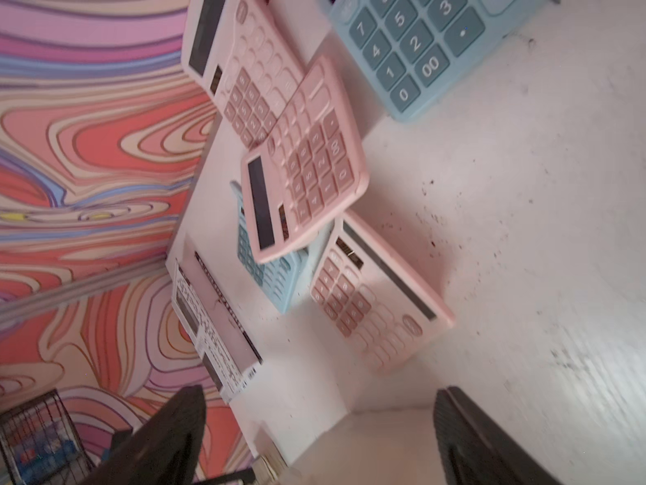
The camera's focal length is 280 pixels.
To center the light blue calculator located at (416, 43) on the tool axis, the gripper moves 6 centimetres right and 12 centimetres up.
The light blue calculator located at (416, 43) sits 20 centimetres from the gripper's fingertips.
